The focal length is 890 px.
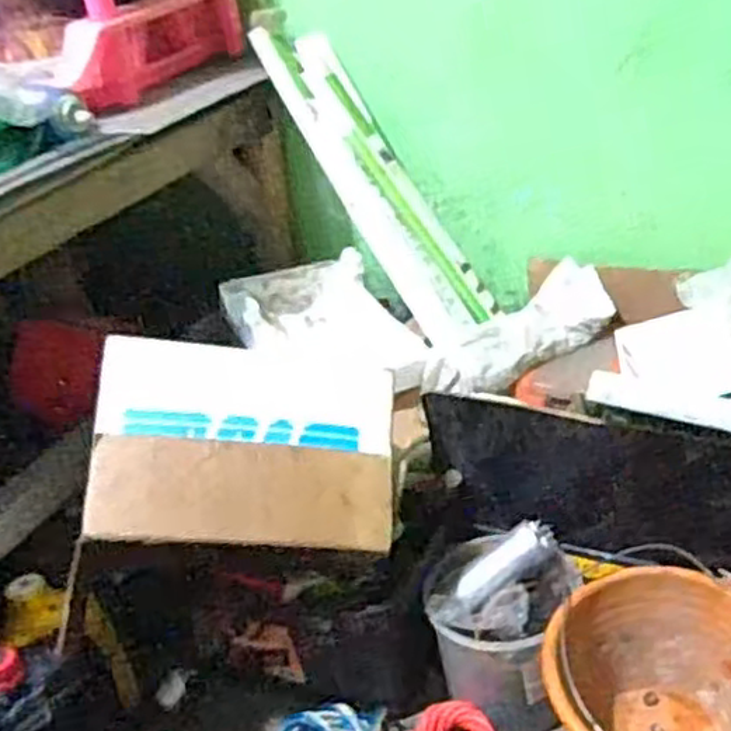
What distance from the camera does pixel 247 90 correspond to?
3.864 feet

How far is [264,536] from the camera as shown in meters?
0.809

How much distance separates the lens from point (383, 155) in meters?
1.141

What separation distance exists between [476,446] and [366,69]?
0.548 m

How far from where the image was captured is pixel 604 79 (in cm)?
111.7

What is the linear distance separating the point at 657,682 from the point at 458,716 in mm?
231

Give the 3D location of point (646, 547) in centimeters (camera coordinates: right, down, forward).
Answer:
(31.1, 20.0, 92.3)

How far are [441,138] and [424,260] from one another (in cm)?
19.1

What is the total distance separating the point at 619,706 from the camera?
36.56 inches

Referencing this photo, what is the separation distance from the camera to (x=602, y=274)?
1.158 m

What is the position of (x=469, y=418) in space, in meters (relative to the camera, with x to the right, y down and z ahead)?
(0.122, 0.061, 0.982)

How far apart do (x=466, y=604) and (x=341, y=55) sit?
73.3 centimetres

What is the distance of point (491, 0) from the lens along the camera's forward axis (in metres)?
1.137

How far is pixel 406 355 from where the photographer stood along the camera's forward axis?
3.617ft

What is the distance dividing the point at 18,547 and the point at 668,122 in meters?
0.898

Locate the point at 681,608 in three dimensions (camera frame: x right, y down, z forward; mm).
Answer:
(355, 271, 928)

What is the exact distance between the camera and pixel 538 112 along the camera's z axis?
3.833 ft
